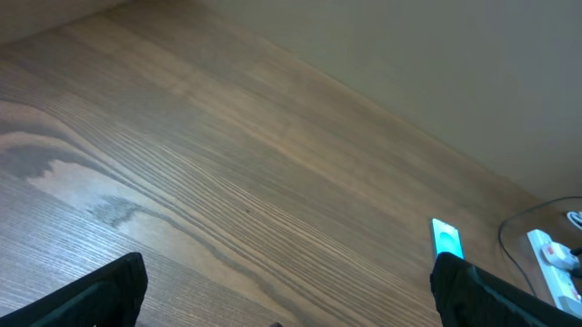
Between the spot at 57,190 and the spot at 389,60, the one more in the foreground is the spot at 57,190.
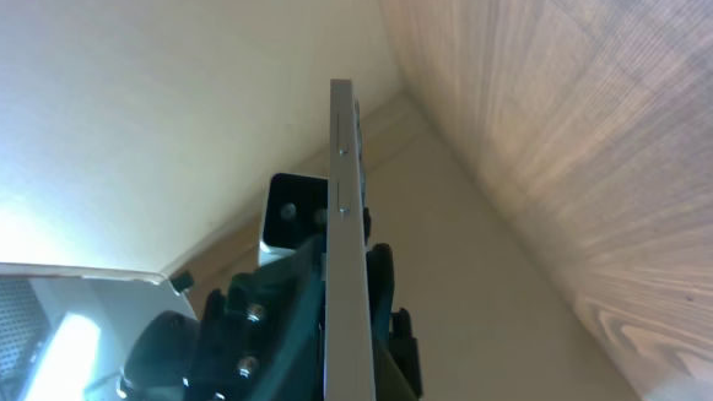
Between the spot at 57,256 and the spot at 297,20, the one more in the foreground is the spot at 297,20.
